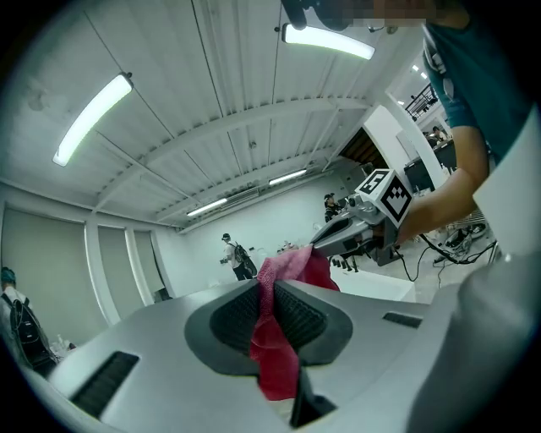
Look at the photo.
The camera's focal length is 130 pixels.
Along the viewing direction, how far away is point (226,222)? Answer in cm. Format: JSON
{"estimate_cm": 473.1}
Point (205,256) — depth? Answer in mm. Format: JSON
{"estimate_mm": 4464}
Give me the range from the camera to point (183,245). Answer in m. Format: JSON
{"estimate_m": 4.227}
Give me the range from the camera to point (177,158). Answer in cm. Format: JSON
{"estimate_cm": 179.4}
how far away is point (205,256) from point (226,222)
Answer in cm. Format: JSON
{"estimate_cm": 152.4}
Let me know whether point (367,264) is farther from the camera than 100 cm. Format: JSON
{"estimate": true}
